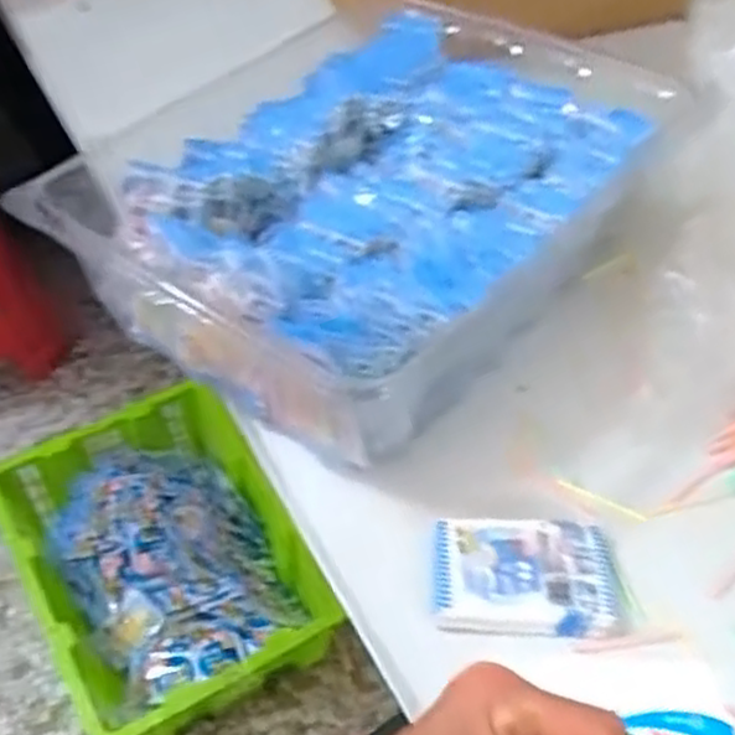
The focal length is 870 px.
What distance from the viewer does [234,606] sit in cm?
114.5

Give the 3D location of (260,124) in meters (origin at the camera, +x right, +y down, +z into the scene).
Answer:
(-0.088, -0.199, 0.722)

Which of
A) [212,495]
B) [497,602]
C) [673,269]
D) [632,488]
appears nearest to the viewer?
[497,602]

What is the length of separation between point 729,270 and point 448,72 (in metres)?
0.298

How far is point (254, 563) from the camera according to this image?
119.5 cm

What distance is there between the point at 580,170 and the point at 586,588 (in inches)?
13.77

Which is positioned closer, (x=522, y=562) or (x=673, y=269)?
(x=522, y=562)

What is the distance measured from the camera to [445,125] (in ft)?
2.502

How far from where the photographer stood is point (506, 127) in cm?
73.8

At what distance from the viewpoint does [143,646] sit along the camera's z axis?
1134 millimetres

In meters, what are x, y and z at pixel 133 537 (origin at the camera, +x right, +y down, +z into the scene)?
(-0.320, 0.232, 1.177)

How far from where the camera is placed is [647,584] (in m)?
0.543

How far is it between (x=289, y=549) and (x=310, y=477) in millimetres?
601

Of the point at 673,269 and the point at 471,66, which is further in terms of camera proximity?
the point at 471,66

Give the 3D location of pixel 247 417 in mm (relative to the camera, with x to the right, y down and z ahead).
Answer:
(-88, 37, 638)

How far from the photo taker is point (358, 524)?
65.2cm

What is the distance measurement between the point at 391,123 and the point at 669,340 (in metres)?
0.300

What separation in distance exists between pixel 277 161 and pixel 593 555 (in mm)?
391

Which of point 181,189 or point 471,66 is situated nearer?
point 181,189

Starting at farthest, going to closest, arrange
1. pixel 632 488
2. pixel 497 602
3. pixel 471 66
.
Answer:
pixel 471 66 → pixel 632 488 → pixel 497 602

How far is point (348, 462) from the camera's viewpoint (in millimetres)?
602

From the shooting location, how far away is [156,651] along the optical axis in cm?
113.2

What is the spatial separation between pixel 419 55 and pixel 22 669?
0.942 m
